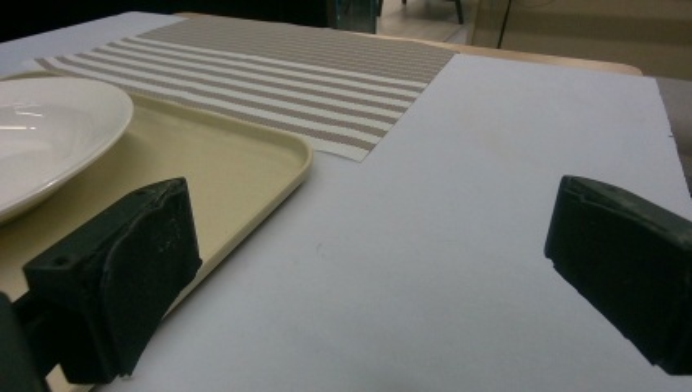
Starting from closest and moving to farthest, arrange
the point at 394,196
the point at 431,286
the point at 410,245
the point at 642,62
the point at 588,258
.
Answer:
the point at 588,258
the point at 431,286
the point at 410,245
the point at 394,196
the point at 642,62

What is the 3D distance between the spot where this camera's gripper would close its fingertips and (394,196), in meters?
0.112

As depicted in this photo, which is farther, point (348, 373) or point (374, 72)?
point (374, 72)

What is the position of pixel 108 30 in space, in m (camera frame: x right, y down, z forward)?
(-0.371, -0.260, 0.552)

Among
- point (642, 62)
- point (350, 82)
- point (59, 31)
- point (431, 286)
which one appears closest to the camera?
point (431, 286)

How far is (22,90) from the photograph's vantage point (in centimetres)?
28.4

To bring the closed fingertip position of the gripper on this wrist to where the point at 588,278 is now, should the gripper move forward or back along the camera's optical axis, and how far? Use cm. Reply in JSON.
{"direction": "back", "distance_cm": 3.5}

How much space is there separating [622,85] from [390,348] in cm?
35.0

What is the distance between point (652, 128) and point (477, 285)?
0.223 metres

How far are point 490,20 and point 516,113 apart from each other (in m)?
1.277

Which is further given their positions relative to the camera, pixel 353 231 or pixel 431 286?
pixel 353 231

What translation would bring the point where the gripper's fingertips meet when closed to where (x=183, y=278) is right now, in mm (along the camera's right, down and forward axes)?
(-45, 12, -34)

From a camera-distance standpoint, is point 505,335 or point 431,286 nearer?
point 505,335

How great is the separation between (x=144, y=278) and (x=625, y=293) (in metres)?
0.093

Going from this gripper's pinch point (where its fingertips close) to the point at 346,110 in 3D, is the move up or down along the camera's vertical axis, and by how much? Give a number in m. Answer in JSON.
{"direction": "up", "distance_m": 0.082}

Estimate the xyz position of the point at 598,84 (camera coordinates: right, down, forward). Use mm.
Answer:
(242, -107, 338)

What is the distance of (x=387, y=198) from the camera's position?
0.722 ft

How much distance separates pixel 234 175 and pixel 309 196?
2.18 inches

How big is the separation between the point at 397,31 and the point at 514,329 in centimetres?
305.9

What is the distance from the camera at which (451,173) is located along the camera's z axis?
23.7 centimetres

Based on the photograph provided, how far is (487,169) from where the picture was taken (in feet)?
0.784

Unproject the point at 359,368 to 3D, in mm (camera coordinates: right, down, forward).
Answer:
(6, 68, 140)

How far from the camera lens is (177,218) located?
0.251 ft

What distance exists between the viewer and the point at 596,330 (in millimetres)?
146

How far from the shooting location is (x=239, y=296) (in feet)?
0.555

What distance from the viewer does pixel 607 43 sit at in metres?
1.239

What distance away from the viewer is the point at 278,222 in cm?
20.8
